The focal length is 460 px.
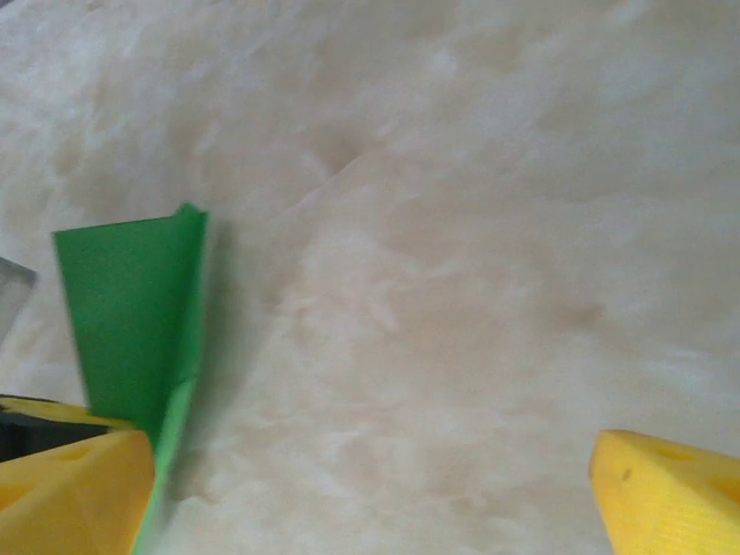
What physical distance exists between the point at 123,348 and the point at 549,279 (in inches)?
8.38

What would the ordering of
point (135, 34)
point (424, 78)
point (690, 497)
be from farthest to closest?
point (135, 34)
point (424, 78)
point (690, 497)

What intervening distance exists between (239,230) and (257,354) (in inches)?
2.92

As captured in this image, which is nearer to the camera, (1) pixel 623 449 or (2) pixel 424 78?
(1) pixel 623 449

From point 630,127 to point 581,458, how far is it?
132 millimetres

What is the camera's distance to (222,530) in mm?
234

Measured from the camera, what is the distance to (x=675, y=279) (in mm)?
166

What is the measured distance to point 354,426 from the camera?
0.212 metres

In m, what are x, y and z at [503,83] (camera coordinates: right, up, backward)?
(0.062, 0.092, -0.210)

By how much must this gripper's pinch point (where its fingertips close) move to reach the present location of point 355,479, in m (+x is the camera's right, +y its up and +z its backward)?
(-0.007, -0.055, -0.114)

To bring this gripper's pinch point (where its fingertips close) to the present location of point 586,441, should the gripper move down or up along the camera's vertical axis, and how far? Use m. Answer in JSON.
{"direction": "down", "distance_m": 0.024}

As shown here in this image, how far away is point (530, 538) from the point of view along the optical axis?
17.2 centimetres

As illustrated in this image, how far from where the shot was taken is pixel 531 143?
0.654 ft

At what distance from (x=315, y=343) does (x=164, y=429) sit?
10.1cm

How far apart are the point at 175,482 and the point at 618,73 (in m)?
0.300

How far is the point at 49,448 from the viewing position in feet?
0.585

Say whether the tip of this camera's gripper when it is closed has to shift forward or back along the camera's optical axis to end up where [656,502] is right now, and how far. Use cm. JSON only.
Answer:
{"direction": "back", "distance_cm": 1.9}

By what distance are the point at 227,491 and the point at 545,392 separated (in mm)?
169

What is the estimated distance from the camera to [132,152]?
328 mm

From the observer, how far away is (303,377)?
0.751 ft

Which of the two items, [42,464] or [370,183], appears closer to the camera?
[42,464]

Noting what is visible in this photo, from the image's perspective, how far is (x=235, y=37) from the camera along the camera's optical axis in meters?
0.301

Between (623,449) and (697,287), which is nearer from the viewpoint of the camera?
(623,449)

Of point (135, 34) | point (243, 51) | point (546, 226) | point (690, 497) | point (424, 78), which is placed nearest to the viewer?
point (690, 497)

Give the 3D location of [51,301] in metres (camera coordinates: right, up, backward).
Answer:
(-0.240, -0.014, -0.339)

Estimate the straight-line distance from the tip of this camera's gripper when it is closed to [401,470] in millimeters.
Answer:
116

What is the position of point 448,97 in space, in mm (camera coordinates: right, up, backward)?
(38, 90, -222)
